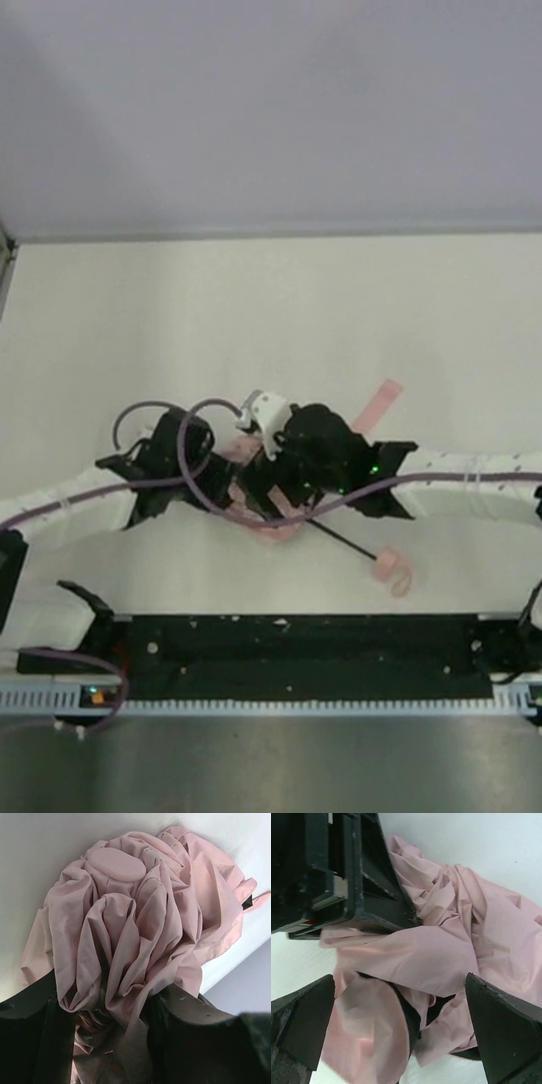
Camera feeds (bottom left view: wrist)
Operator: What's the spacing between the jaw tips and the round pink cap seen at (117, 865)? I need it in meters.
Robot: 0.063 m
